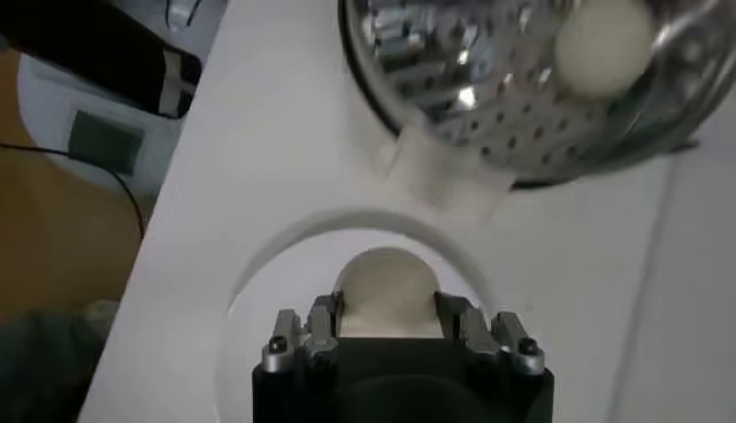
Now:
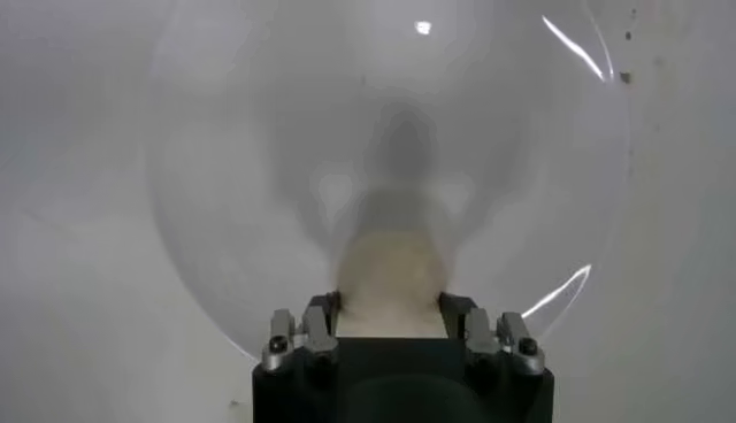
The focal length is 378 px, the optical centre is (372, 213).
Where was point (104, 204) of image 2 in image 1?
[185, 357]
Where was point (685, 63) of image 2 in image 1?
[546, 339]
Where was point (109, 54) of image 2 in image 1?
[213, 274]
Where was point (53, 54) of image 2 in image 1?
[184, 269]
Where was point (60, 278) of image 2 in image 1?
[148, 395]
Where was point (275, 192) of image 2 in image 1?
hidden
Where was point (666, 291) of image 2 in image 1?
out of view
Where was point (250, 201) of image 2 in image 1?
hidden
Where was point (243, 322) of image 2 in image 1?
out of view
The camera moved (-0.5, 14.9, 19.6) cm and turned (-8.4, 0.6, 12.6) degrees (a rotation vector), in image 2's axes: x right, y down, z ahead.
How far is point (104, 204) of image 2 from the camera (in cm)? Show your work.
Match in image 1: (185, 357)
Lens distortion: small
Without the rotation = (185, 357) rotated by (8.4, -0.6, -12.6) degrees = (218, 333)
Disparity in y = 333 - 204 = 129 px
Pixels from centre = 333 - 213 = 120 px
Depth = (focal length * move down - pixels from centre * move ahead) / disparity = (378 * 14.9 - 120 * 19.6) / 129 = (5632.2 - 2352) / 129 = 3280.2 / 129 = 25.4 cm
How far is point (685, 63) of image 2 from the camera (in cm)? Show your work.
Match in image 1: (546, 339)
Lens distortion: small
Without the rotation = (546, 339) rotated by (8.4, -0.6, -12.6) degrees = (553, 241)
Disparity in y = 241 - 63 = 178 px
Pixels from centre = 241 - 213 = 28 px
Depth = (focal length * move down - pixels from centre * move ahead) / disparity = (378 * 14.9 - 28 * 19.6) / 178 = (5632.2 - 548.8) / 178 = 5083.4 / 178 = 28.6 cm
